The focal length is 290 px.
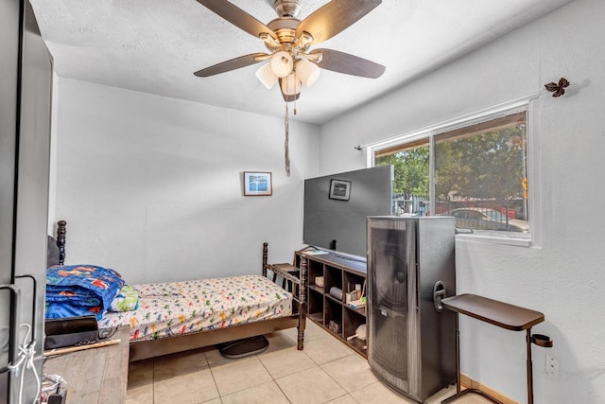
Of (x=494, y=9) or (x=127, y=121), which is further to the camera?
(x=127, y=121)

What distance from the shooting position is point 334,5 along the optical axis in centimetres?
125

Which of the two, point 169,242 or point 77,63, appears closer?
point 77,63

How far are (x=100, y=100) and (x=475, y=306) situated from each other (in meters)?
3.74

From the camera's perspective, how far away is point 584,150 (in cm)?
163

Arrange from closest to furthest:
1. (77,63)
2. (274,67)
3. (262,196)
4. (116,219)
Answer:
(274,67) → (77,63) → (116,219) → (262,196)

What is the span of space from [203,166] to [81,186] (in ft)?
3.93

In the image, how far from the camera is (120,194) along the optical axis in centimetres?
303

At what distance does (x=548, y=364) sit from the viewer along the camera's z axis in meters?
1.73

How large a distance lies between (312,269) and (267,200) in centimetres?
109

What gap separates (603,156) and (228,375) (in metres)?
2.84

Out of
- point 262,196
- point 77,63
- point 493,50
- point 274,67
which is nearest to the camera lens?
point 274,67

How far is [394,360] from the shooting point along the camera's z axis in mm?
2092

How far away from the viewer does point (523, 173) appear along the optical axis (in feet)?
6.53

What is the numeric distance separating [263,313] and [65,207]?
2179 millimetres

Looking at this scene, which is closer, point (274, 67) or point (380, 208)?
point (274, 67)

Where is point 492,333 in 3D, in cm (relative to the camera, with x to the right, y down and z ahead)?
(133, 92, 201)

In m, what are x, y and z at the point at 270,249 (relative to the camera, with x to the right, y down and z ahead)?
(-0.42, 0.63, 3.81)

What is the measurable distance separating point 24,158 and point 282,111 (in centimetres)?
319

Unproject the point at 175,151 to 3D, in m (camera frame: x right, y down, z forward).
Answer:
(-1.45, -0.57, 3.29)

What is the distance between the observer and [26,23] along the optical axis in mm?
661

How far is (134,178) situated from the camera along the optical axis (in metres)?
3.09

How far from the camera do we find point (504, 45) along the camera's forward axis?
201cm
